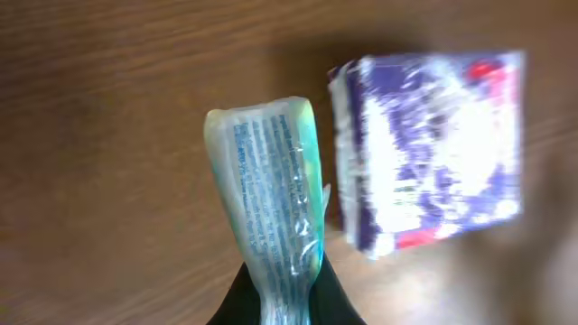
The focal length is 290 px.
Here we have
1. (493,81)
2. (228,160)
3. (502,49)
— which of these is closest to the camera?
(228,160)

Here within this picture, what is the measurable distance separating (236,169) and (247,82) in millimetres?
158

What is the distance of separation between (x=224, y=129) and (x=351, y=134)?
0.145 metres

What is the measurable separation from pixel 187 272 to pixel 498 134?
25.2 centimetres

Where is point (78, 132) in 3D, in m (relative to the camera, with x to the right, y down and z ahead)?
(-0.136, -0.020, 0.186)

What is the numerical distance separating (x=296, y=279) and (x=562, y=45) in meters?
0.402

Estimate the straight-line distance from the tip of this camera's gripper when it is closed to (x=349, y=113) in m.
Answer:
0.133

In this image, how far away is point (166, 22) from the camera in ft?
0.639

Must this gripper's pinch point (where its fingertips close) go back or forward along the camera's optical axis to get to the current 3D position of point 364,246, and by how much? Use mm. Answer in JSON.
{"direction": "forward", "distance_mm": 110}

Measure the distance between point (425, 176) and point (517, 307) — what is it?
0.256 meters

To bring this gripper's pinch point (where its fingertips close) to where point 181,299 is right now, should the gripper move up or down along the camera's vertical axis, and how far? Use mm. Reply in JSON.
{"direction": "down", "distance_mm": 67}

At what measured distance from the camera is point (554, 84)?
31.0 centimetres

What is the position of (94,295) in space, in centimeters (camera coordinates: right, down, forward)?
(-13.4, 9.0, 19.8)

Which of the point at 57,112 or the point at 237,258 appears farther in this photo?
the point at 237,258

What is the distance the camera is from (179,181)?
0.681 ft

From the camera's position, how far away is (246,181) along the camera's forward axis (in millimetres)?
69

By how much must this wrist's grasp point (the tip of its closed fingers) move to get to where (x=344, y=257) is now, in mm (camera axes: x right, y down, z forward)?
(47, 48, 158)

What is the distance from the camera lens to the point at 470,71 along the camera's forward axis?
205 mm

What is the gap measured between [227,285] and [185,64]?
0.166 meters

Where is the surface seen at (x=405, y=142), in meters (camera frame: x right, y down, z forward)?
(0.078, -0.014, 0.198)

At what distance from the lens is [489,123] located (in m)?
0.211

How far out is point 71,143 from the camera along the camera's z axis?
0.608ft

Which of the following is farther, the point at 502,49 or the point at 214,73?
the point at 502,49

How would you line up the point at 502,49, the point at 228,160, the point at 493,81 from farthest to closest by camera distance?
the point at 502,49 > the point at 493,81 > the point at 228,160

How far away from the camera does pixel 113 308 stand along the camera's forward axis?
202mm

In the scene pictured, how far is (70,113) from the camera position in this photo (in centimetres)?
18.3

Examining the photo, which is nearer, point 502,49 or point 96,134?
point 96,134
